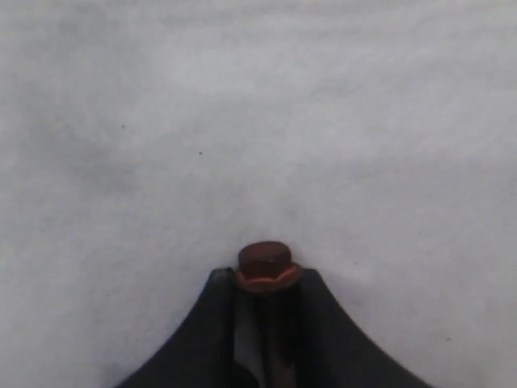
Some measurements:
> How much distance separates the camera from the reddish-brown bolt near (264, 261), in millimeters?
I'd say 103 millimeters.
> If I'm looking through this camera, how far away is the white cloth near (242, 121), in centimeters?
Roughly 10.8 centimeters from the viewpoint.
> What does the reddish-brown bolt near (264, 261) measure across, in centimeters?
Looks like 1.6 centimeters.
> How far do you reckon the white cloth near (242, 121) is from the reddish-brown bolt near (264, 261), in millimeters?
They're about 38 millimeters apart.
